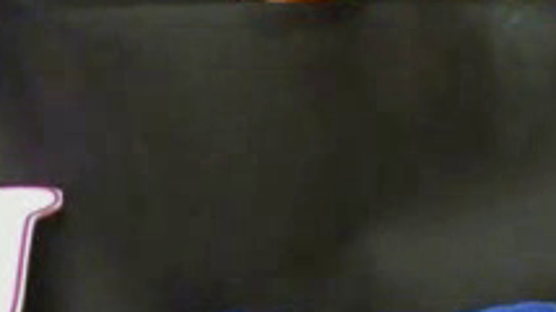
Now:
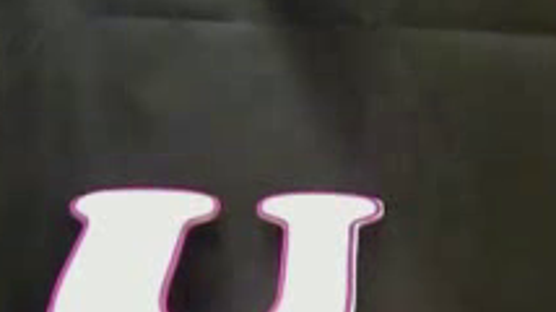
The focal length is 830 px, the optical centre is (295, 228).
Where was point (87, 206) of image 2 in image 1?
out of view
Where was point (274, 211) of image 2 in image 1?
out of view
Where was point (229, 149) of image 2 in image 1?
out of view
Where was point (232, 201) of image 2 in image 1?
out of view
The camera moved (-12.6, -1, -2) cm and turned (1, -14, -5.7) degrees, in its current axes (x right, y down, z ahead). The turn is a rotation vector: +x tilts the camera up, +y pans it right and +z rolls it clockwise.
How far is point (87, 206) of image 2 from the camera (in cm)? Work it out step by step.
Same point in image 1: out of view, so can't triangulate
Depth by eye: about 90.0 cm
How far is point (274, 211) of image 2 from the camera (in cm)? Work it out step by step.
Same point in image 1: out of view, so can't triangulate
Depth by eye: about 90.0 cm
